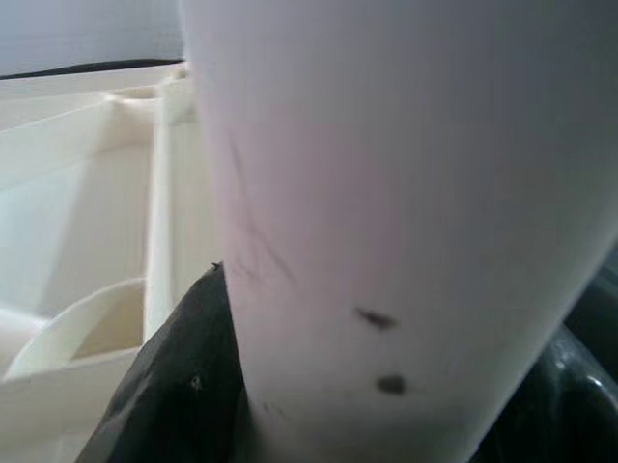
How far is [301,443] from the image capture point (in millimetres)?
60

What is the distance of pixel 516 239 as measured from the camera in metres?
0.050

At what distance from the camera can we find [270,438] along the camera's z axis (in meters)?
0.062

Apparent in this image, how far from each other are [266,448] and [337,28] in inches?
2.45

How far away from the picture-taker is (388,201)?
0.051 metres

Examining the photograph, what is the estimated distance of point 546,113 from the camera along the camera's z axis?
43 millimetres

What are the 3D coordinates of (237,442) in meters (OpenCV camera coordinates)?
(-0.011, 0.034, 0.061)

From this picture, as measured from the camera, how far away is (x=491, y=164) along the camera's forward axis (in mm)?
46

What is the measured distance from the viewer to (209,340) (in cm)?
6.0

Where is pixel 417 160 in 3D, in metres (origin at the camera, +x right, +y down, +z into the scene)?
(0.013, -0.008, 0.048)

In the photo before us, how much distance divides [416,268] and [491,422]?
0.030 m

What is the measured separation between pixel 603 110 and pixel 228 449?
68 mm

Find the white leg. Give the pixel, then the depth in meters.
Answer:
(386, 212), 0.051 meters

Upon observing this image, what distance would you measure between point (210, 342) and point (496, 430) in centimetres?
4.7

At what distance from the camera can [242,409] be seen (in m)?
0.062
